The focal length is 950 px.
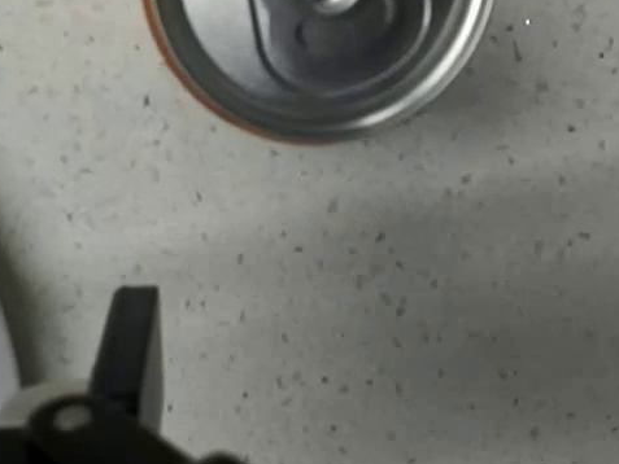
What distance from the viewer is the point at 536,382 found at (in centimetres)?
28.5

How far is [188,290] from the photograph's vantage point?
10.27 inches

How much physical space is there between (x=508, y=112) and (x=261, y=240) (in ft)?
0.248

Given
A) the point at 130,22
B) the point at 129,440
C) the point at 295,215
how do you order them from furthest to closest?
the point at 295,215 > the point at 130,22 > the point at 129,440

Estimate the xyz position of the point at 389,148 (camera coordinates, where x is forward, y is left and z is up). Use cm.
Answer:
(25.9, -2.2, 2.3)

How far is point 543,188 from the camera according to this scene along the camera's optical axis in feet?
0.884

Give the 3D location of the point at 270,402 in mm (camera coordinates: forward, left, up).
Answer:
(273, 12, -49)

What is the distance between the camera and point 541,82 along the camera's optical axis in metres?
0.261

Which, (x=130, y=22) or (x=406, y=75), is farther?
(x=130, y=22)

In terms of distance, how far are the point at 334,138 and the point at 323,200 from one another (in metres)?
0.108

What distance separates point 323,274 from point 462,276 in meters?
0.040

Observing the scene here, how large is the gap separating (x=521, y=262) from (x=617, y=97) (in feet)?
0.171

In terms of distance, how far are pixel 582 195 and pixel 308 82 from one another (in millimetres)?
145

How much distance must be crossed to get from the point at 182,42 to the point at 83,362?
0.141 metres

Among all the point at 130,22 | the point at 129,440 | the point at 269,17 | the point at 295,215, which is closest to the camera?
the point at 129,440

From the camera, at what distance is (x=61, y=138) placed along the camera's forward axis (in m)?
0.245

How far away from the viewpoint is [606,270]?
279 mm

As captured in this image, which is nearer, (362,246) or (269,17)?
(269,17)

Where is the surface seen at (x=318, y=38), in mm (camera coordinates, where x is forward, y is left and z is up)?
(147, -1, 30)

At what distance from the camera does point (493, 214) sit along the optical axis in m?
0.269

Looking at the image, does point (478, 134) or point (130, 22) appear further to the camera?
point (478, 134)

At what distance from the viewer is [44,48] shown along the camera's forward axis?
23.8cm

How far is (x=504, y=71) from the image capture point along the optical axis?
25.9 centimetres
